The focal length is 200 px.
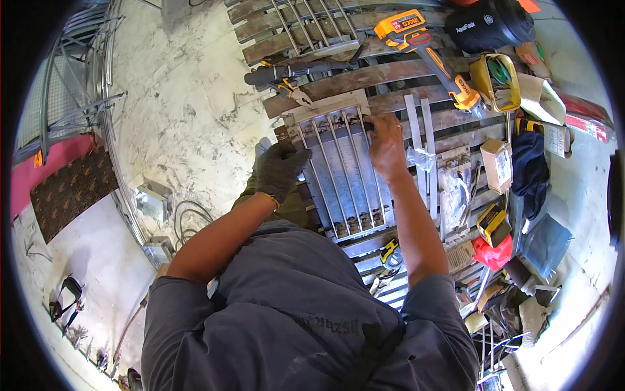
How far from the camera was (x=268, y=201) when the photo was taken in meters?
0.38

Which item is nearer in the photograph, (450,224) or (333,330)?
(333,330)

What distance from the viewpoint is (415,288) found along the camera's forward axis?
13.76 inches

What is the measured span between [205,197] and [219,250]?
1.35 metres

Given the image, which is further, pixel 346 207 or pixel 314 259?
pixel 346 207

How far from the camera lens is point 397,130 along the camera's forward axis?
39.3 centimetres

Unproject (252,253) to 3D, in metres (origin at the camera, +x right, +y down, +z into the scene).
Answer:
(-0.122, 0.099, 0.351)

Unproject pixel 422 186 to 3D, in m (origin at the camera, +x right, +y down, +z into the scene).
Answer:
(0.299, -0.040, 0.514)

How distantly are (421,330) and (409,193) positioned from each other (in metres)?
0.28

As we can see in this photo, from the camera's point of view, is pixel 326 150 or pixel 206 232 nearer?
pixel 206 232

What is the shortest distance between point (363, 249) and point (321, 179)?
26.3 centimetres

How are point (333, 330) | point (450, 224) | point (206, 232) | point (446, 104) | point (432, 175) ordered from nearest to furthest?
point (333, 330) < point (206, 232) < point (446, 104) < point (432, 175) < point (450, 224)

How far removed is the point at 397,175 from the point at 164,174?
5.901ft

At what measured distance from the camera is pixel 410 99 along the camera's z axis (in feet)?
1.37

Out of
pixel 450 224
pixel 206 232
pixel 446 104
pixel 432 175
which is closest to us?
pixel 206 232

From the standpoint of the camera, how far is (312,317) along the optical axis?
24.6cm

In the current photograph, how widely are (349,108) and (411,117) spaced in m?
0.16

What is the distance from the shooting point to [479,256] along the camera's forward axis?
2.007 feet

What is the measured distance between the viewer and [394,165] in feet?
1.30

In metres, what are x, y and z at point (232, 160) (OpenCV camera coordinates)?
(-0.614, -0.288, 1.336)

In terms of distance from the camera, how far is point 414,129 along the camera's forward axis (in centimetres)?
45.0

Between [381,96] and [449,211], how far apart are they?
414 mm

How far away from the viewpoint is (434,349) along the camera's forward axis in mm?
170
